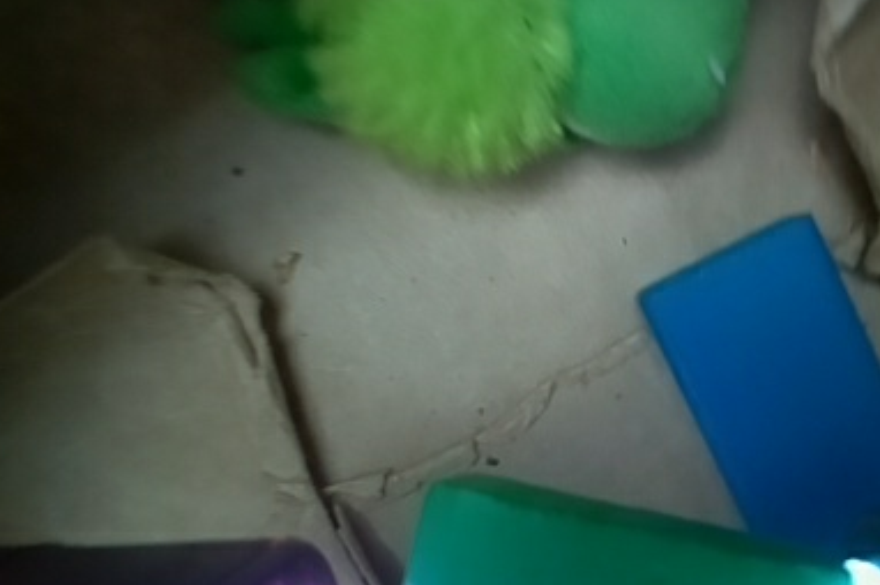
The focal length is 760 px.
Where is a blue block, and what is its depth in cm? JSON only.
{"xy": [761, 335], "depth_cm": 11.8}
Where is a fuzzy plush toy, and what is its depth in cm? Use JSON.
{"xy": [464, 17], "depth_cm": 9.4}
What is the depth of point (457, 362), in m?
0.126
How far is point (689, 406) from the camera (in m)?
0.125
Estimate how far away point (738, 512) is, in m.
0.123
